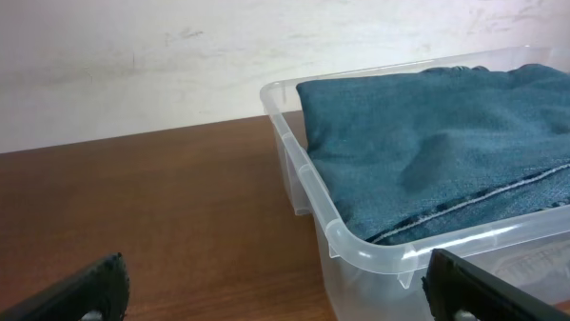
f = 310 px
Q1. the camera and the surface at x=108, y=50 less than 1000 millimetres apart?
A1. Yes.

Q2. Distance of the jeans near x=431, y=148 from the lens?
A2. 264 millimetres, roughly.

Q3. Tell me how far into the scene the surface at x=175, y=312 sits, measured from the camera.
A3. Roughly 270 millimetres.

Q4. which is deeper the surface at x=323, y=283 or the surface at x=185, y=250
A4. The farther one is the surface at x=185, y=250.

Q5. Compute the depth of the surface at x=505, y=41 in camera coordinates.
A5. 645 millimetres.

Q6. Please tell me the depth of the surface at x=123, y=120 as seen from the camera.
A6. Approximately 585 millimetres.

